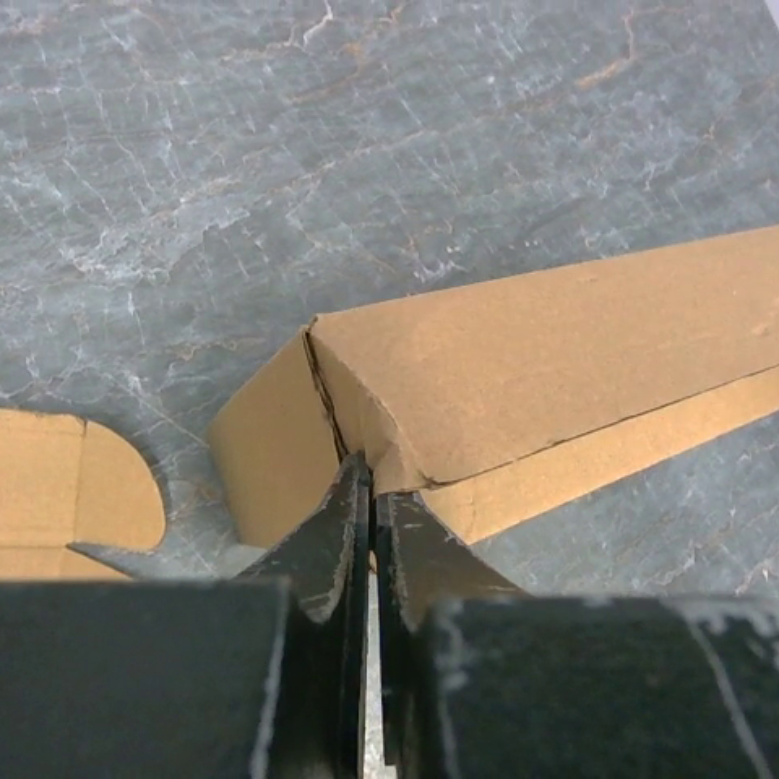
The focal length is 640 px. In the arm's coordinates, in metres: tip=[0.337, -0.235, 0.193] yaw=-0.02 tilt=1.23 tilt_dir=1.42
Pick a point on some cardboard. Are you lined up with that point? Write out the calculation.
Cardboard: pixel (508, 396)
Going straight down, the gripper lands at: (373, 474)
Offset right in the image ≈ 0.025 m
Offset up in the image ≈ 0.014 m
Image right, in the arm's axes = (cos(yaw), sin(yaw)) = (cos(-0.02), sin(-0.02)) = (1.000, -0.020)
Image up, in the arm's axes = (-sin(yaw), cos(yaw)) = (0.020, 1.000)
Move = offset right × image right + offset up × image up = 0.025 × (1.000, -0.020) + 0.014 × (0.020, 1.000) = (0.025, 0.013) m
New position = tip + move = (0.337, -0.235) + (0.025, 0.013) = (0.362, -0.222) m
Length of the move = √(0.025² + 0.013²) = 0.028 m
Lined up (within 0.02 m)? 0.028 ≥ 0.02, so no
